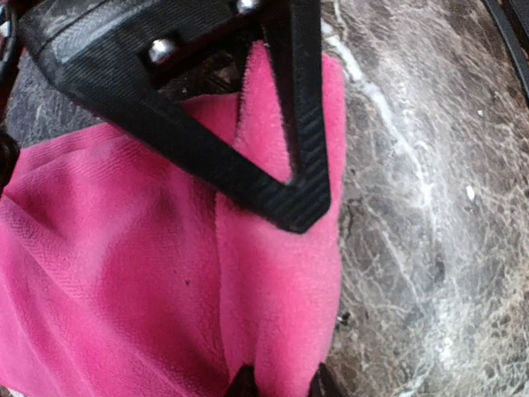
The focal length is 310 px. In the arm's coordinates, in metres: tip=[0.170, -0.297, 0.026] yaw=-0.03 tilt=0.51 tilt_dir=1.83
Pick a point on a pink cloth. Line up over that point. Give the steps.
Pink cloth: pixel (145, 287)
Where the gripper would land: (284, 376)
Error right in the image ≈ -0.054 m
Error up in the image ≈ 0.028 m
Image right, in the arm's axes = (cos(yaw), sin(yaw)) = (cos(-0.03), sin(-0.03)) = (1.000, -0.030)
Image up, in the arm's axes = (-sin(yaw), cos(yaw)) = (0.030, 1.000)
Move = error right · image right + error up · image up = -0.054 · (1.000, -0.030) + 0.028 · (0.030, 1.000) = (-0.053, 0.030) m
Target = tip + move = (0.170, -0.297) + (-0.053, 0.030) = (0.117, -0.267) m
Distance to move = √((-0.053)² + 0.030²) = 0.061 m
Lined up before the move (within 0.02 m)? 0.061 ≥ 0.02, so no
